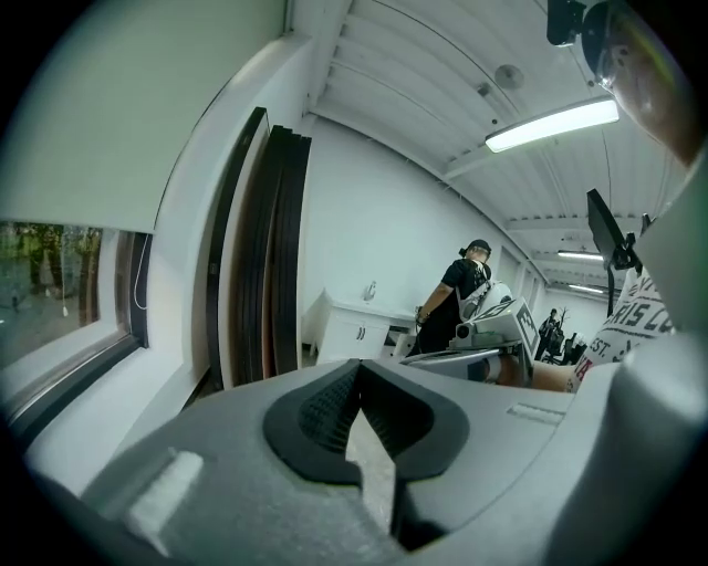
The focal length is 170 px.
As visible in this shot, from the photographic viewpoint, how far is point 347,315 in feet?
4.841

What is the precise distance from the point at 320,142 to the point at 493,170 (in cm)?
236.8

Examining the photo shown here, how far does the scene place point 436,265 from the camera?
2.323 metres

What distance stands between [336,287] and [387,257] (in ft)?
2.462

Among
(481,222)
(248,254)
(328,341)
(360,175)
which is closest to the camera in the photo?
(248,254)

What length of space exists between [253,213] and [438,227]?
237.0cm

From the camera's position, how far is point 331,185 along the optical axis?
1783 mm

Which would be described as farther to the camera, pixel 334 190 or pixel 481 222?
pixel 481 222

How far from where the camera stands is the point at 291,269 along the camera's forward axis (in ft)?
2.876

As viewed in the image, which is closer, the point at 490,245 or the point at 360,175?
the point at 360,175

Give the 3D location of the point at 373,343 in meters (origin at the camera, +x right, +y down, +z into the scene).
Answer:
(0.182, 0.645, 1.609)

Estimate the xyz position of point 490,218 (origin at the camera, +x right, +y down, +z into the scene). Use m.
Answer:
(2.496, -1.132, 2.476)

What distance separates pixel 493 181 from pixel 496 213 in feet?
2.954

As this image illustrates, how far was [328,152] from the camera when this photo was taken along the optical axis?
5.625 feet

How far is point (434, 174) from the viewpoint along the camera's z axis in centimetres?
203.2

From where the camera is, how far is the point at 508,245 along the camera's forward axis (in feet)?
9.695

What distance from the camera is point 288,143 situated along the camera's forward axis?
76.8 cm

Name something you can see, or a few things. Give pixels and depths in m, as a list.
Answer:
- white cabinet (349,325): 1.497 m
